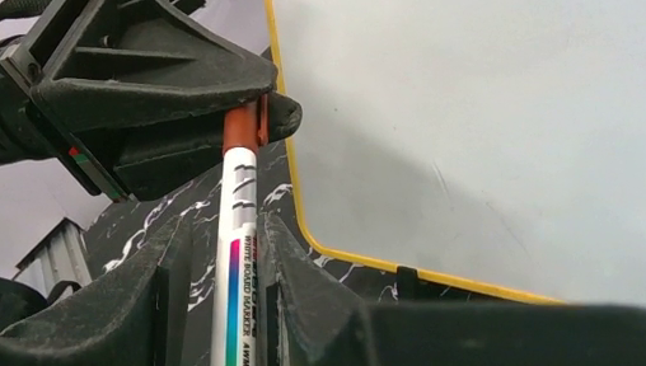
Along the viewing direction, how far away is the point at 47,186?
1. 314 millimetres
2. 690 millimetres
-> 2
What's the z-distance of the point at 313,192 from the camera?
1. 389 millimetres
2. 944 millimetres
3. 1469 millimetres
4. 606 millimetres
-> 1
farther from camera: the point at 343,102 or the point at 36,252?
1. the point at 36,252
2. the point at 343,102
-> 1
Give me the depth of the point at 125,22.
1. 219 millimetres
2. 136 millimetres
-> 1
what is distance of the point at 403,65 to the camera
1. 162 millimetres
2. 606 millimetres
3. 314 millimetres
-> 3
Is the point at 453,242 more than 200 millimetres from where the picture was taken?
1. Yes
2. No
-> 1
